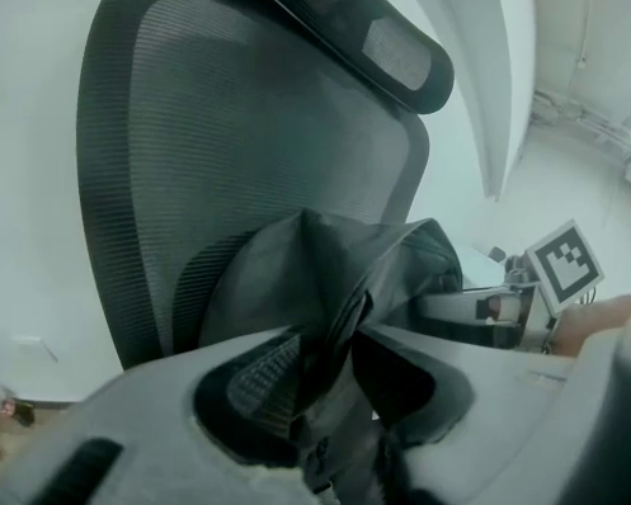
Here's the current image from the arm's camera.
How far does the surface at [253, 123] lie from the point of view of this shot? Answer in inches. Approx. 6.4 inches.
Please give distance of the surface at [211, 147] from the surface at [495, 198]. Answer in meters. Approx. 3.367 meters.
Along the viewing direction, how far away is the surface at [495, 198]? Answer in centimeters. Approx. 206.9 centimeters.
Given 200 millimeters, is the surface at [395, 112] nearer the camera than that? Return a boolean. False
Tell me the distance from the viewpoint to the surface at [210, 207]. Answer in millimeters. Approx. 167 millimeters.
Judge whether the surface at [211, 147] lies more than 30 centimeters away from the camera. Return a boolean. False
